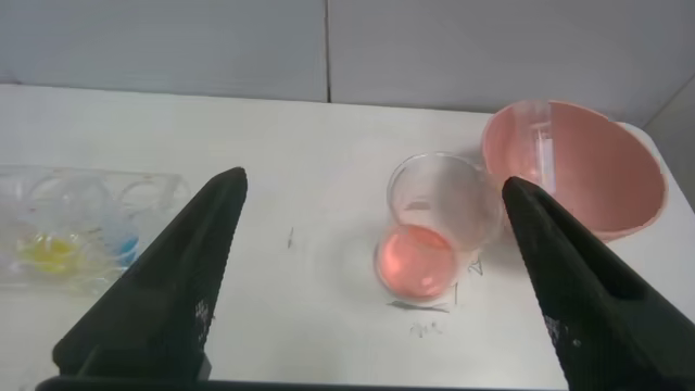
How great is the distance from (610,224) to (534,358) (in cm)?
13.8

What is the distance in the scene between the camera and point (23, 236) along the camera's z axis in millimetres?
314

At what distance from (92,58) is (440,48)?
1.286 feet

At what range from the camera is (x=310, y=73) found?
15.92 inches

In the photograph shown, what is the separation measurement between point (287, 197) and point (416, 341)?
0.181 metres

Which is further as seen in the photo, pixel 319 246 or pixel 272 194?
pixel 272 194

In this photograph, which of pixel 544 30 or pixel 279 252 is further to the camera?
pixel 544 30

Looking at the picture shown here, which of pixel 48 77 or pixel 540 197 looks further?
pixel 48 77

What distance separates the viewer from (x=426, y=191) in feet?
1.003

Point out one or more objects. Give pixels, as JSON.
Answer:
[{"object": "beaker", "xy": [443, 204]}, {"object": "clear tube", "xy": [543, 141]}]

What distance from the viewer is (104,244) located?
29.5 cm

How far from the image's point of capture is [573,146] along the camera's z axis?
1.145 feet

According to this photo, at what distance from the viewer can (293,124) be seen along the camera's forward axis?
417mm

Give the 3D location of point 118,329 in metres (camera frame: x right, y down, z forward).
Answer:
(-0.042, 0.024, 0.065)

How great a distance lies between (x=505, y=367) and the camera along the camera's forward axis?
27.2cm

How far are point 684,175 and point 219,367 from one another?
1.759ft

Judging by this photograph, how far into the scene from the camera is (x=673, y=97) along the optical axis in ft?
1.324

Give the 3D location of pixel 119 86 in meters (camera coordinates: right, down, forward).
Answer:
(-0.279, -0.140, 0.433)
